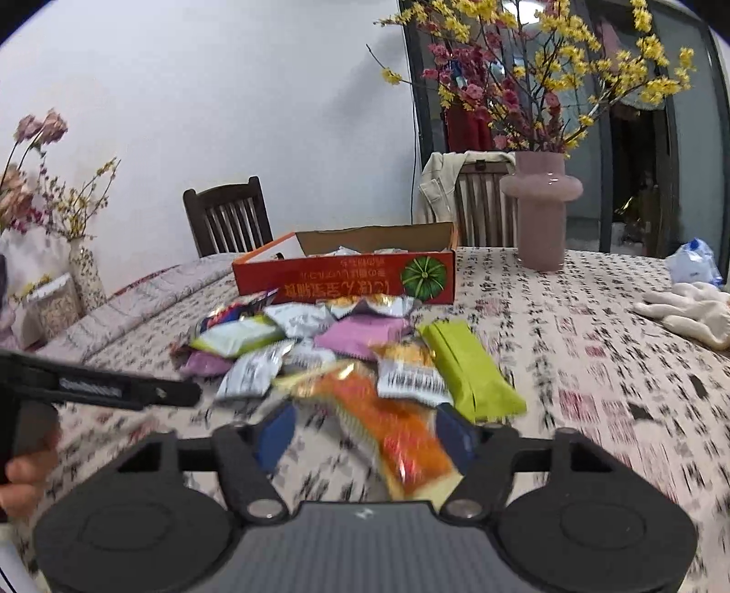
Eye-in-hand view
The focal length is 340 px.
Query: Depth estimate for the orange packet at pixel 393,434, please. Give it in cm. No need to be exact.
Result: About 20 cm
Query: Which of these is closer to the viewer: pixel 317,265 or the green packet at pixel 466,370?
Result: The green packet at pixel 466,370
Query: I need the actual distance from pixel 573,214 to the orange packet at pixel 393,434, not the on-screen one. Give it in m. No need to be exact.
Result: About 2.34 m
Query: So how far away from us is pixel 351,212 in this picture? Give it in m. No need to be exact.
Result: About 1.92 m
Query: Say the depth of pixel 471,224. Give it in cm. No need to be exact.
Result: About 125 cm
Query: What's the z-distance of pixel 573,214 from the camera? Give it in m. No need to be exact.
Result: About 1.89 m
